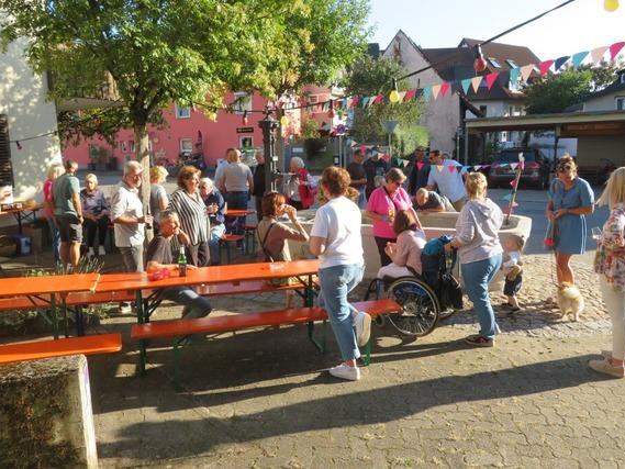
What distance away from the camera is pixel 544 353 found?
500 centimetres

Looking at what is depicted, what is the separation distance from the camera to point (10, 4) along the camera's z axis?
7013 millimetres

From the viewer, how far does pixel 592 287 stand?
712 cm

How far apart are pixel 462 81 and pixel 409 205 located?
12.5ft

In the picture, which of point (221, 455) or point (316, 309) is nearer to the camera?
point (221, 455)

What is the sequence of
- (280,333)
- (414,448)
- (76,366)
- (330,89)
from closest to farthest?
(76,366)
(414,448)
(280,333)
(330,89)

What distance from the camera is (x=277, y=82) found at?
66.8 feet

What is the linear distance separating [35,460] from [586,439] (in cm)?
330

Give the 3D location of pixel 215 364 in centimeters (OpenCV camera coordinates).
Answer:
(-86, 116, 488)

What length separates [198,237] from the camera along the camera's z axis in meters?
5.87

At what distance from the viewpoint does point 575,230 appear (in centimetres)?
605

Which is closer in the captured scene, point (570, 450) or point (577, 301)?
point (570, 450)

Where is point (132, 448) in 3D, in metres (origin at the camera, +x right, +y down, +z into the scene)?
(-1.17, 1.39, 3.54)

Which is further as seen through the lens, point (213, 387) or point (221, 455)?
point (213, 387)

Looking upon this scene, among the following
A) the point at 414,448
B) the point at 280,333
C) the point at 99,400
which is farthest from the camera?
the point at 280,333

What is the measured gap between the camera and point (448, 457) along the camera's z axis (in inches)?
134

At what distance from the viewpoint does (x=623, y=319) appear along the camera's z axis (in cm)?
432

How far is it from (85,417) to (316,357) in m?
2.36

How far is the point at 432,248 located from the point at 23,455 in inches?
148

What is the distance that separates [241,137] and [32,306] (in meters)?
31.9

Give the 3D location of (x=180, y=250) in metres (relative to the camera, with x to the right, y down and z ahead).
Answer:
(-1.20, 0.15, 4.99)

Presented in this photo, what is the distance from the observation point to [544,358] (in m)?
4.89

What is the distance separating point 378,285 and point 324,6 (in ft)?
69.0
